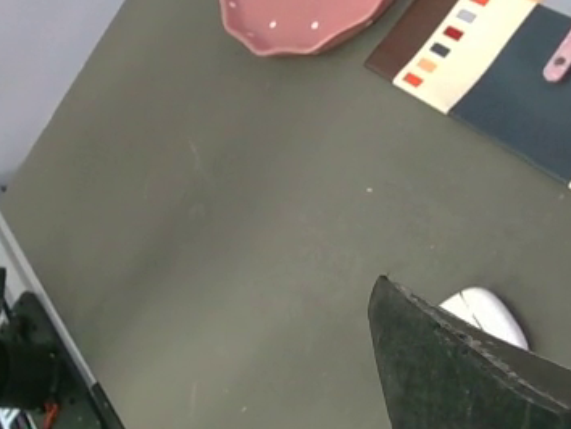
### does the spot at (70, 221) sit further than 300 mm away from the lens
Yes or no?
Yes.

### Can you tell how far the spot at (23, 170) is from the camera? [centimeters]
~72.7 cm.

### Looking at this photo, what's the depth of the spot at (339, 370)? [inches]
~17.3 in.

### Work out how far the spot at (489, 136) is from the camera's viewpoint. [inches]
~16.7 in.

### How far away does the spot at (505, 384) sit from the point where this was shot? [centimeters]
~9.3 cm.

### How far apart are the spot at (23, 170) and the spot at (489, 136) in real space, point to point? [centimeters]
~53.7 cm.

